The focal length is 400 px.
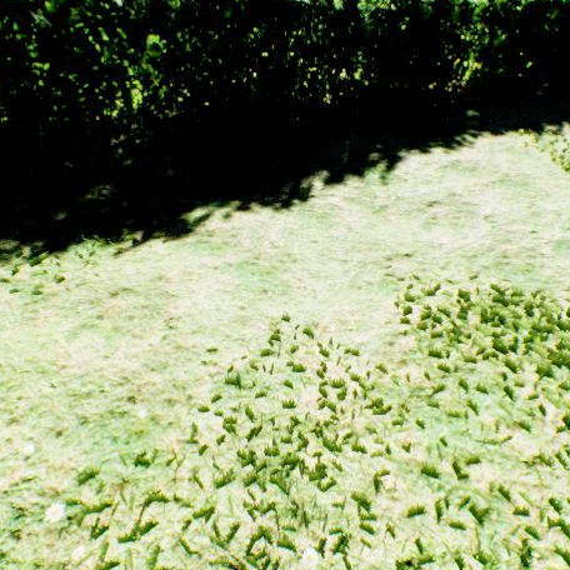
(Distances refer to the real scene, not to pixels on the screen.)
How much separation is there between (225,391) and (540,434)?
2136 mm

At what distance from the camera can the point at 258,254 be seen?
14.2ft

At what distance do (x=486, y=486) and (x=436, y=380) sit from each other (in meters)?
0.75

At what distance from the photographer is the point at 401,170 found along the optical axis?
19.3ft

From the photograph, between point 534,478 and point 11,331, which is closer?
point 534,478

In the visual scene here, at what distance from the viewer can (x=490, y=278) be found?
418 centimetres

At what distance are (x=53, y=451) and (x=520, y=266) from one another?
4.51 metres

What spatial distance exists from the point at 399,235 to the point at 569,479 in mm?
2922

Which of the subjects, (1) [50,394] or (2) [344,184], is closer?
(1) [50,394]

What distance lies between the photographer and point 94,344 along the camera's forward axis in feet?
10.8

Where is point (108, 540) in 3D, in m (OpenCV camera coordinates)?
(-0.94, 1.35, 2.24)

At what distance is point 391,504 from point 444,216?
373 cm

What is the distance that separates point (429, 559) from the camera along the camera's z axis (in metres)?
2.14

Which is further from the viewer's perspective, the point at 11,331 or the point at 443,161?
the point at 443,161

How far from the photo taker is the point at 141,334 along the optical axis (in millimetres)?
3348

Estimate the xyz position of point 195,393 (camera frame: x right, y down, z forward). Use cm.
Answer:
(-63, 75, 290)

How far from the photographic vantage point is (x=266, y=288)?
3.87m

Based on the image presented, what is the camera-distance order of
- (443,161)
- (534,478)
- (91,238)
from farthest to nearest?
(443,161) → (91,238) → (534,478)

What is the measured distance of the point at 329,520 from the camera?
7.50 ft

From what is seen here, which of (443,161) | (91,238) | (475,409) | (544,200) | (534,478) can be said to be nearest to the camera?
(534,478)

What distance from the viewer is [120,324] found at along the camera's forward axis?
3.45 meters

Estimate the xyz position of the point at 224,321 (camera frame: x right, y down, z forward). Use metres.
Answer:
(-0.51, 0.30, 3.42)

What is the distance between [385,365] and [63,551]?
7.60ft
